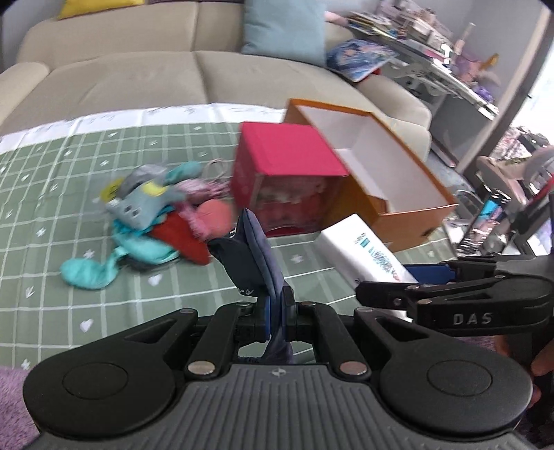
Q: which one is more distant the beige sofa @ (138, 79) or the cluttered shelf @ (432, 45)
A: the cluttered shelf
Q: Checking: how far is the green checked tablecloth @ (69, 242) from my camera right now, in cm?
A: approximately 26.7 centimetres
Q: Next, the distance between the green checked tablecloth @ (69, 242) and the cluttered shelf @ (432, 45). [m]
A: approximately 2.120 metres
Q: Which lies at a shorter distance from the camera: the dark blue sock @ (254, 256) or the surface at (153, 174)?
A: the dark blue sock @ (254, 256)
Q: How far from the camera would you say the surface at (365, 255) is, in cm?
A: approximately 18.9 centimetres
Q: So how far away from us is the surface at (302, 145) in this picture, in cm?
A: approximately 32.3 centimetres
